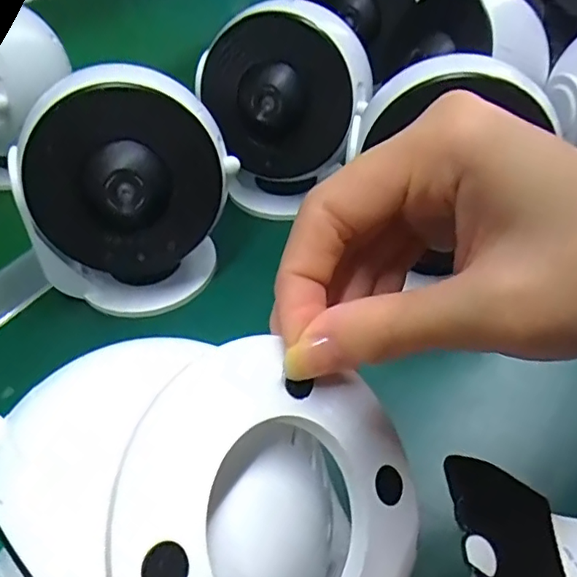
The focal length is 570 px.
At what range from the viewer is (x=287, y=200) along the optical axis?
38.7cm

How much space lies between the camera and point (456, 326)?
0.414 ft

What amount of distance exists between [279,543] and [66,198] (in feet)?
0.666

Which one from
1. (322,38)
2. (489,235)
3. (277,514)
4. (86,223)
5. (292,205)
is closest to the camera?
(489,235)

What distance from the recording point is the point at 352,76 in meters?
0.332

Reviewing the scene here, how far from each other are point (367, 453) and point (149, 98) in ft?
0.665

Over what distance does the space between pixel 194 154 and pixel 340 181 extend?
171 millimetres

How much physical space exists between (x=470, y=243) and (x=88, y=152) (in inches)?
8.09

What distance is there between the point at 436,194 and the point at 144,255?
20.7 centimetres

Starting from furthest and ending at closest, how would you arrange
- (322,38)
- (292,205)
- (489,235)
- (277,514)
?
(292,205)
(322,38)
(277,514)
(489,235)

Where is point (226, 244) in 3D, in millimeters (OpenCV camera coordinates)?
(-44, -32, 405)

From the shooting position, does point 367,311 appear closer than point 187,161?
Yes

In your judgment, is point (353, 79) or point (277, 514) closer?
point (277, 514)

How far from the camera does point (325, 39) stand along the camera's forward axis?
0.323m

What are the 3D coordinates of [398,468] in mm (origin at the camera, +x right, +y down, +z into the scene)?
(30, 50, 159)

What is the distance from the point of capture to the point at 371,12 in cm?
40.9

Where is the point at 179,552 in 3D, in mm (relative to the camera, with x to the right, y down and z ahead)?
(-22, 52, 115)

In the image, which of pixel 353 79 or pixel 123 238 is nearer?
pixel 123 238

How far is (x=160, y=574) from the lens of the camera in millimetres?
111

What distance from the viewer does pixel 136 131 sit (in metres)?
0.278

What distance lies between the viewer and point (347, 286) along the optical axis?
16.7 centimetres

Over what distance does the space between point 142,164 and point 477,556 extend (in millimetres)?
223

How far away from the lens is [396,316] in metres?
0.129
